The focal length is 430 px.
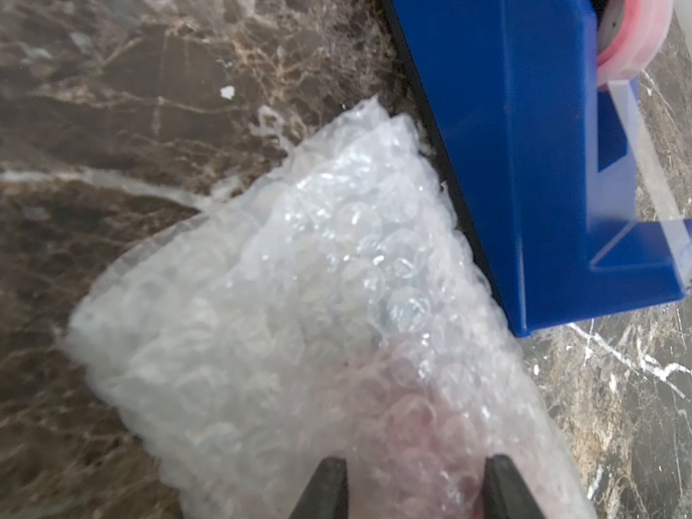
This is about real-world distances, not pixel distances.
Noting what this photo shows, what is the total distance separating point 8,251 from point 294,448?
0.222ft

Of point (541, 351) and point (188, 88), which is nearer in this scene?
point (188, 88)

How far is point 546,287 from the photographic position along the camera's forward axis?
15.0 cm

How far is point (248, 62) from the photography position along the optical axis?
13.0 cm

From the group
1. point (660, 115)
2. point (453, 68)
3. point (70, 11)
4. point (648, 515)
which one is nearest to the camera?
point (70, 11)

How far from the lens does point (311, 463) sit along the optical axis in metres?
0.09

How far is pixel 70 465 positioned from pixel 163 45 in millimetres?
93

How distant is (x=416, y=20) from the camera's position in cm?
15.1

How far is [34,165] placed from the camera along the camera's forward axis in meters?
0.10

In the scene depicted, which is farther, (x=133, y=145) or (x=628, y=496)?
(x=628, y=496)

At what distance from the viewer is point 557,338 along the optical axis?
193mm

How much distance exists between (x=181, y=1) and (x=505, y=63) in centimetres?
9.6

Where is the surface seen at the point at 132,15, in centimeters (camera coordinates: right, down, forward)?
(-5.3, -5.8, 11.6)

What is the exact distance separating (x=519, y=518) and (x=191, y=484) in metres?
0.07

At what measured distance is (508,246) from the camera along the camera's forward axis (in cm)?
15.4

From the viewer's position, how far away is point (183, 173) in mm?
116

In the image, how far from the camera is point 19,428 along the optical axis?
94mm

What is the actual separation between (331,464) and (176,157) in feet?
0.26

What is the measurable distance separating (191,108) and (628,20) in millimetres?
129

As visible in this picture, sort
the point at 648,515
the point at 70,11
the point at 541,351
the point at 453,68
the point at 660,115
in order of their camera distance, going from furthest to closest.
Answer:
the point at 660,115 → the point at 648,515 → the point at 541,351 → the point at 453,68 → the point at 70,11

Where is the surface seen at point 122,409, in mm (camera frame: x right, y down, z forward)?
(-45, 29, 100)

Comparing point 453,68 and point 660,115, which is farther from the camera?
point 660,115

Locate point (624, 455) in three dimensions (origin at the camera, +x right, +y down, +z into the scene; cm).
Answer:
(14.4, 9.5, 20.8)
